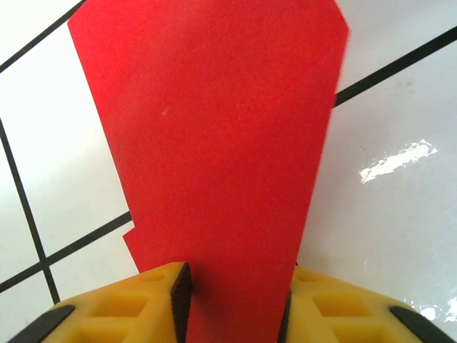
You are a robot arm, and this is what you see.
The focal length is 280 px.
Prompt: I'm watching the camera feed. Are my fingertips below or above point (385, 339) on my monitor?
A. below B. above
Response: B.

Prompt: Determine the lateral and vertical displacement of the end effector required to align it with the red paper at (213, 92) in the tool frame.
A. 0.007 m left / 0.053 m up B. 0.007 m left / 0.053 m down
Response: A.

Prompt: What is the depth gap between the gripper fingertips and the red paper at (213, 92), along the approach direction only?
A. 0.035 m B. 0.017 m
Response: A.

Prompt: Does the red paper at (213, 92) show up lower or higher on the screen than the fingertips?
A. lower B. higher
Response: B.

